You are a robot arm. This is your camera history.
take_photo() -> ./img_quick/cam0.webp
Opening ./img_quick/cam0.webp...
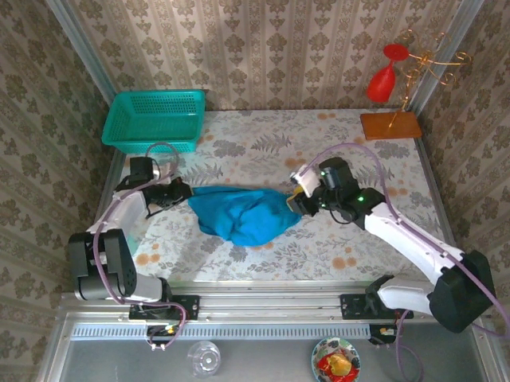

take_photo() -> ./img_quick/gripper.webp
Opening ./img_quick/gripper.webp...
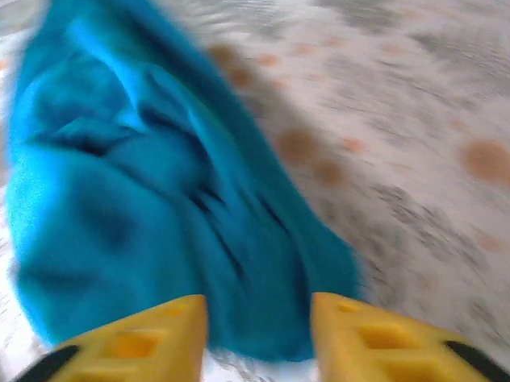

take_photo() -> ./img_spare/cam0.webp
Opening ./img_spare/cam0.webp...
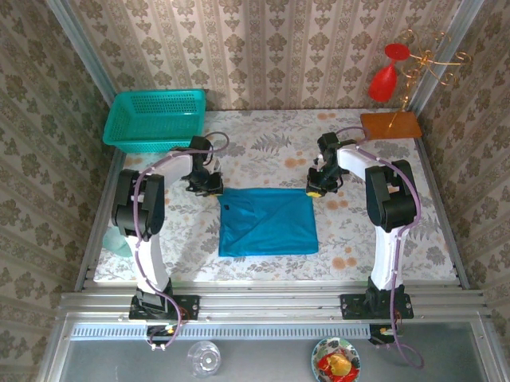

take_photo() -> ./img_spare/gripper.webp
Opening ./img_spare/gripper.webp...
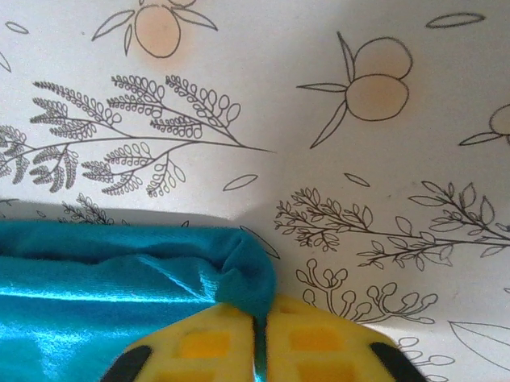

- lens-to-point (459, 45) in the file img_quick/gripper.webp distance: 337 mm
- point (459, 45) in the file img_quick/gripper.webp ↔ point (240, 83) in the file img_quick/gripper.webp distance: 242 mm
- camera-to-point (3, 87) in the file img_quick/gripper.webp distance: 367 mm
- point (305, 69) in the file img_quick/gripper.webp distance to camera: 340 mm
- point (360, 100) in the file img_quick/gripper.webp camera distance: 318 mm
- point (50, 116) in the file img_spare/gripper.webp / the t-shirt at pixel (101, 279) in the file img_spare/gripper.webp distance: 51 mm
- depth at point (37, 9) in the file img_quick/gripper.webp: 418 mm
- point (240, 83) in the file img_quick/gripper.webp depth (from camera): 340 mm
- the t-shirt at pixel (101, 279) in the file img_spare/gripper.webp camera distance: 98 mm
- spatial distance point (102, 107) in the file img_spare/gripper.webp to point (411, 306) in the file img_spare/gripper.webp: 96 mm
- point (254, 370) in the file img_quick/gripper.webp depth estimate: 232 mm
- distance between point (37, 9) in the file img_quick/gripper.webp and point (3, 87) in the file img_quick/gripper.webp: 132 mm
